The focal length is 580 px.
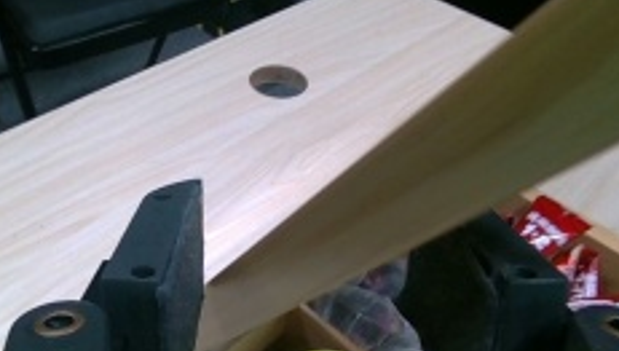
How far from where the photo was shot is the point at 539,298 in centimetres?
7.7

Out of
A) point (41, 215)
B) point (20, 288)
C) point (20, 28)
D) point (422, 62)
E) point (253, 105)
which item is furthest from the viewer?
point (20, 28)

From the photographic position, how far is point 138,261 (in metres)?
0.078

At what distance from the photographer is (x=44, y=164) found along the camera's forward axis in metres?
0.393

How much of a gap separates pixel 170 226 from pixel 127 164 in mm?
333

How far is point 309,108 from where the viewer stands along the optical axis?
478 millimetres

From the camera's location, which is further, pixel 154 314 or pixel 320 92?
pixel 320 92

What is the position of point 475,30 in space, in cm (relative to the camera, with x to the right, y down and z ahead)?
(16.4, -14.4, 60.5)

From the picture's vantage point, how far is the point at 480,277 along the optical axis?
81 mm

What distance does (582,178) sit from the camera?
17.79 inches

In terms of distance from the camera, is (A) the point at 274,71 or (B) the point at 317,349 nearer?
(B) the point at 317,349

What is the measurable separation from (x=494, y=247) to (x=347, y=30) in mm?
517

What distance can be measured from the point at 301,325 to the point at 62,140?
10.16 inches

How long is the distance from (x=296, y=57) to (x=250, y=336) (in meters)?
0.343

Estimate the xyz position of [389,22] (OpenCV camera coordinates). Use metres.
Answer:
(0.079, -0.152, 0.600)

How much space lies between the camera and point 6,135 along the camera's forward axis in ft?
1.345

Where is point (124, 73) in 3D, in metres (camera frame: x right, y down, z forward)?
(-0.504, -0.276, 1.556)

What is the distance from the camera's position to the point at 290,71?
1.692 ft

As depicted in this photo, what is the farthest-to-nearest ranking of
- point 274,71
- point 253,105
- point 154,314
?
point 274,71, point 253,105, point 154,314

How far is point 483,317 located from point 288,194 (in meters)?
0.324

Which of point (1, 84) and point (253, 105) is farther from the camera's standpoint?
point (1, 84)

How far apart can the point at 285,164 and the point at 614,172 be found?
25.1 centimetres

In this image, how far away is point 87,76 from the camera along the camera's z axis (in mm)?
1513
